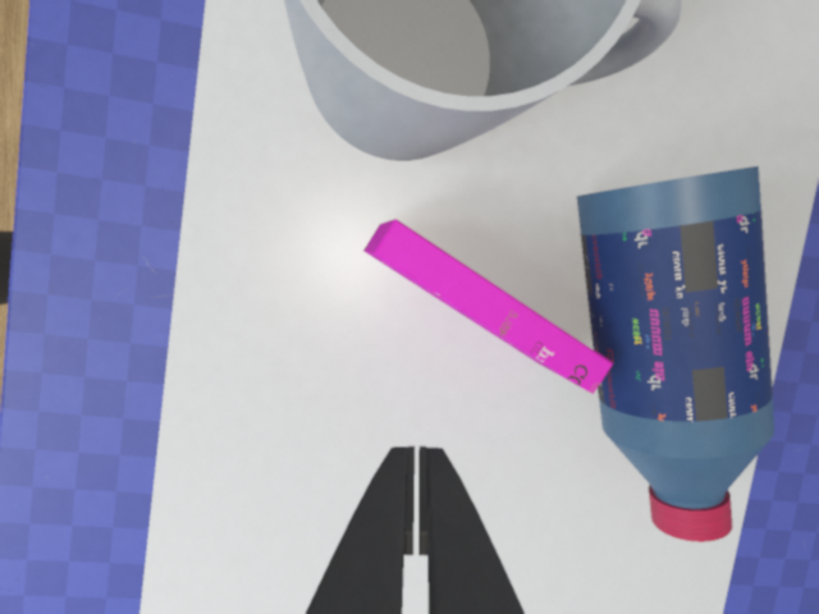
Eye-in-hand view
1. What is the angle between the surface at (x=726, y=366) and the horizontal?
7°
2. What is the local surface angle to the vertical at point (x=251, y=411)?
90°
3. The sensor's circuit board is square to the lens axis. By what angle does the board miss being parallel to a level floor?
12°
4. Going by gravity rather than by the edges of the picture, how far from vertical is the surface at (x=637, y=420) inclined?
27°
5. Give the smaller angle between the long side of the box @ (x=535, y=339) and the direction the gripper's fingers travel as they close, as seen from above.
32°
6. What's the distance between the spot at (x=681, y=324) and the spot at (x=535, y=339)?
49 mm
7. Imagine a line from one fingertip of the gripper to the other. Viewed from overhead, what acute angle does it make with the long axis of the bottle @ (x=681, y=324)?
80°
